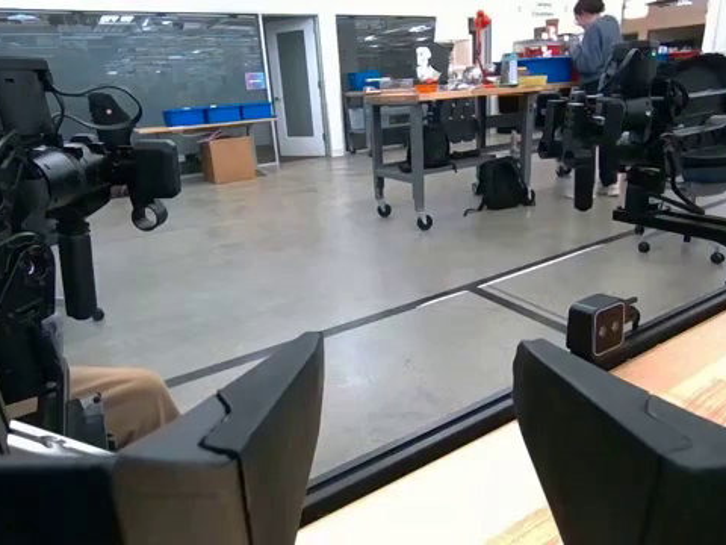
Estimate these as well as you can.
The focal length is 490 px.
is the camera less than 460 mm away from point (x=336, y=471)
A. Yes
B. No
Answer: A
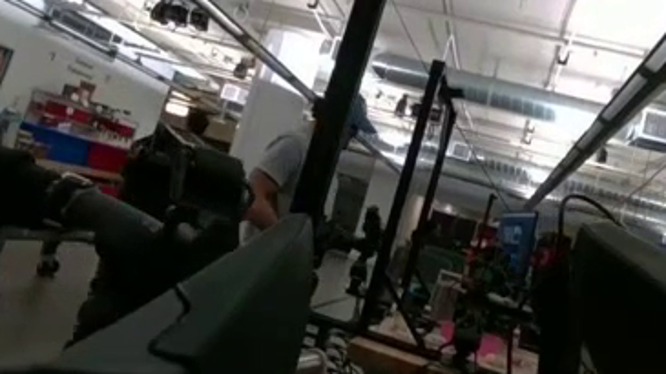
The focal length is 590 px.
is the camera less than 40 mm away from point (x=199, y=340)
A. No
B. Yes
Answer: A
